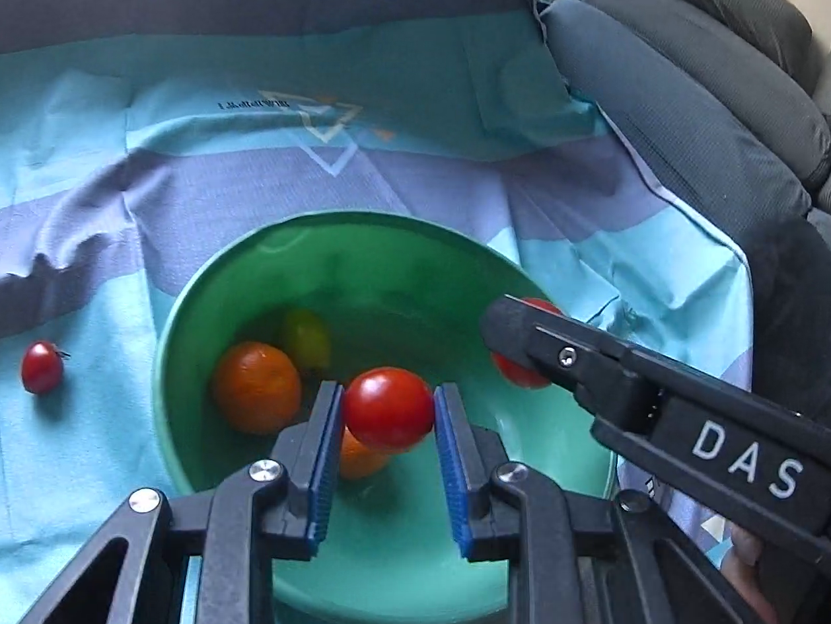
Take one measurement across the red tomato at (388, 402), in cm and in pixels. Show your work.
Physical size ~ 2.6 cm
Edges: (388, 367), (388, 452)
Size in the image = 452 - 367 = 85 px
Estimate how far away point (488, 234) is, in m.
0.396
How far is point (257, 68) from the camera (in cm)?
45.6
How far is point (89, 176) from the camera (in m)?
0.244
